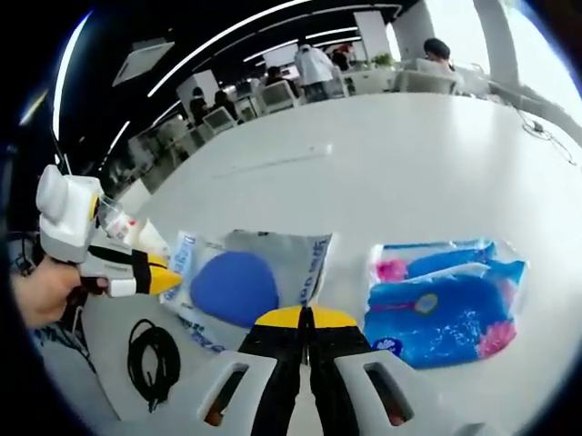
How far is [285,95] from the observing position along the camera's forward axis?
2.110 m

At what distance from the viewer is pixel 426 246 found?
0.494ft

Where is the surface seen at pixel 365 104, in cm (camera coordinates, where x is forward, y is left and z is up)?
(57.0, -22.3, 42.0)

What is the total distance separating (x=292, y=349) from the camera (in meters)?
0.067

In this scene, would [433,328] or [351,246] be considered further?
[351,246]

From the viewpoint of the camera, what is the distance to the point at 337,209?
0.227 meters

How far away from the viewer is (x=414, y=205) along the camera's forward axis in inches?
7.63

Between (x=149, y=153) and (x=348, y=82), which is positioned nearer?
(x=348, y=82)

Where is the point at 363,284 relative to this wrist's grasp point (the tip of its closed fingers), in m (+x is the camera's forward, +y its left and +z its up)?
(0.025, -0.040, 0.001)

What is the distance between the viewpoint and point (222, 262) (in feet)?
0.659

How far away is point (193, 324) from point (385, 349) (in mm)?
183

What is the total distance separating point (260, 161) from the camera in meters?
0.414

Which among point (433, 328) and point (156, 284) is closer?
point (433, 328)

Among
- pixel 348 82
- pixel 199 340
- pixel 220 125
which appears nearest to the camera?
pixel 199 340

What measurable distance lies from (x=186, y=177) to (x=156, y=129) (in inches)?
201.18

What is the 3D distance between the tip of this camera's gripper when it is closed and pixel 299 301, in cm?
1.9

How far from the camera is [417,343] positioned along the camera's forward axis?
95mm

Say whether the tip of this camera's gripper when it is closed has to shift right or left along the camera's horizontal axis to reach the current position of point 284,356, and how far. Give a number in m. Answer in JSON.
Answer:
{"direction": "left", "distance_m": 0.019}

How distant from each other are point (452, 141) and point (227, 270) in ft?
1.418

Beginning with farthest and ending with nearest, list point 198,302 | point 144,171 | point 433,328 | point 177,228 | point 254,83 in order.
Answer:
point 144,171
point 254,83
point 177,228
point 198,302
point 433,328

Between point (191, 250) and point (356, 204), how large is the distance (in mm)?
221

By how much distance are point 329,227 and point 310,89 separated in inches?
103.34

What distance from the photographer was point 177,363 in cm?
12.8

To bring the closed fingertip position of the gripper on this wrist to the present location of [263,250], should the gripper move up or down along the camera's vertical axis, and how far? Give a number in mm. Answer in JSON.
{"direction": "up", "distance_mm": 26}

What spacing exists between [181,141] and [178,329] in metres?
4.785

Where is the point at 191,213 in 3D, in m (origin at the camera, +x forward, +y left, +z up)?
(0.348, 0.228, 0.017)

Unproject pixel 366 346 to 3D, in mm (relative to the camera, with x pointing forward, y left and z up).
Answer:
(65, -27, -53)
